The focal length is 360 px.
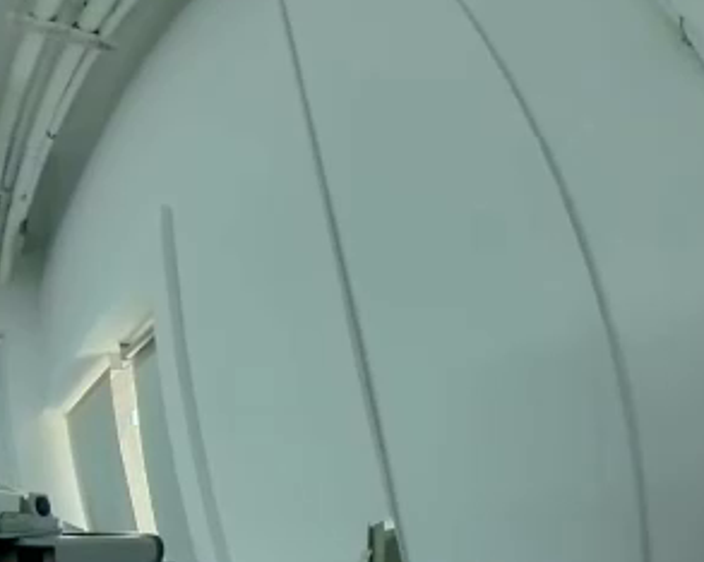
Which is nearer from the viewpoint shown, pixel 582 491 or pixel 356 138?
pixel 582 491

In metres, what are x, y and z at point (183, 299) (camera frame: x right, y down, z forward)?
(-0.453, 0.032, 0.945)

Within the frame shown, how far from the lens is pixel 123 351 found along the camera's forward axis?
1.554 meters

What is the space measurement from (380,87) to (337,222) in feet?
0.857

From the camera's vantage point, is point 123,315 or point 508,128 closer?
point 508,128

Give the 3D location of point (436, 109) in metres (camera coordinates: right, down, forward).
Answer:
(0.130, -0.280, 0.587)

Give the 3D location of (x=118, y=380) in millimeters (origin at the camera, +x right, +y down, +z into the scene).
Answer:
(-1128, 414, 1522)

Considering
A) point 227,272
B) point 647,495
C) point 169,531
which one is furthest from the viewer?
point 169,531

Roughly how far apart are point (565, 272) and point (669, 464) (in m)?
0.261

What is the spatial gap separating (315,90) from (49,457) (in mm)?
2825

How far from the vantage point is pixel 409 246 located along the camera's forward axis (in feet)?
1.844

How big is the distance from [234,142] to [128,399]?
4.289 ft

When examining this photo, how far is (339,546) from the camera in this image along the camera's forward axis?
0.515 m

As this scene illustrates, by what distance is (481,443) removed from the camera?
0.428 meters

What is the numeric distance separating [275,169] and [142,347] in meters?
1.126

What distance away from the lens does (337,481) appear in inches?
21.60

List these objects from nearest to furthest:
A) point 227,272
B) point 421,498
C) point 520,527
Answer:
point 520,527
point 421,498
point 227,272

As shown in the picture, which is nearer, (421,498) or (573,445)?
(573,445)

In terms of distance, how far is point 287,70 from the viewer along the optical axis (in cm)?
84.8

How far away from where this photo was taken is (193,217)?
3.212 feet

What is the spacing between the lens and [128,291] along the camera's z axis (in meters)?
1.201

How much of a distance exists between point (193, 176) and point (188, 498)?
897 mm

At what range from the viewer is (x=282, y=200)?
0.760m
